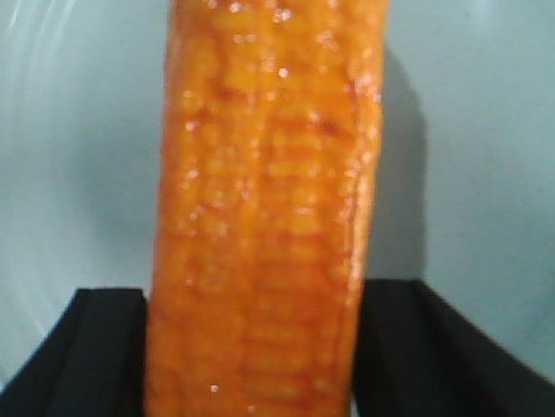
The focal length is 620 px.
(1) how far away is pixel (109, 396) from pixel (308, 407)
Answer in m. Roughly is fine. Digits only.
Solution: 0.03
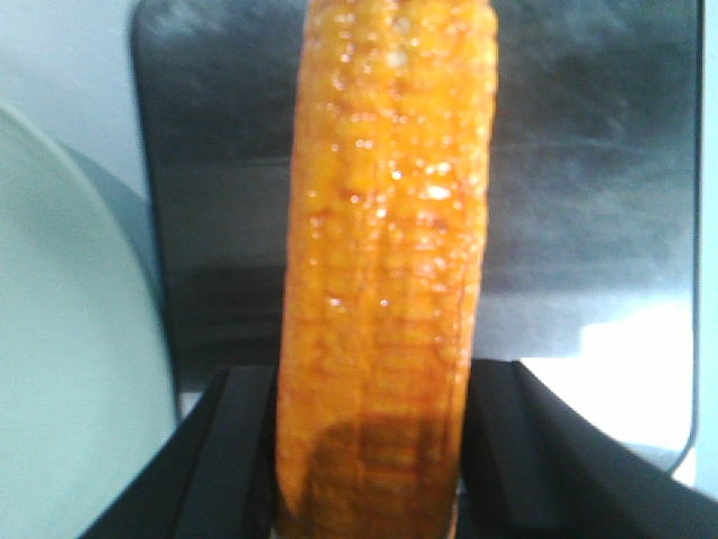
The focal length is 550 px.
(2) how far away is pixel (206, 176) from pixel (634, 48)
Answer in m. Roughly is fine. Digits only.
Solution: 0.11
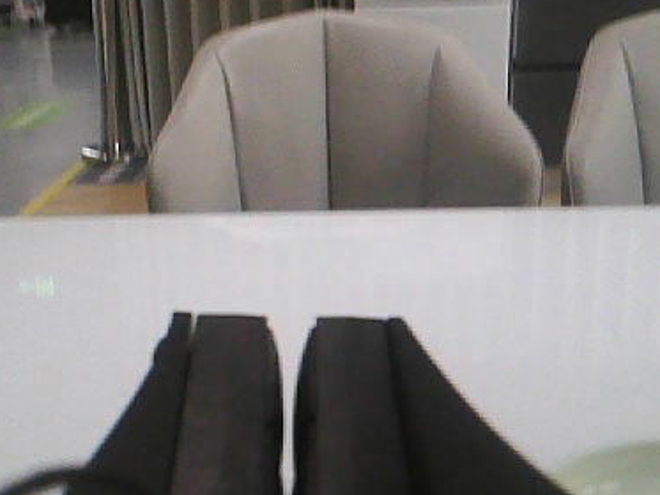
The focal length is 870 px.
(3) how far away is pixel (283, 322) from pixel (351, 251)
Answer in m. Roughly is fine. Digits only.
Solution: 0.15
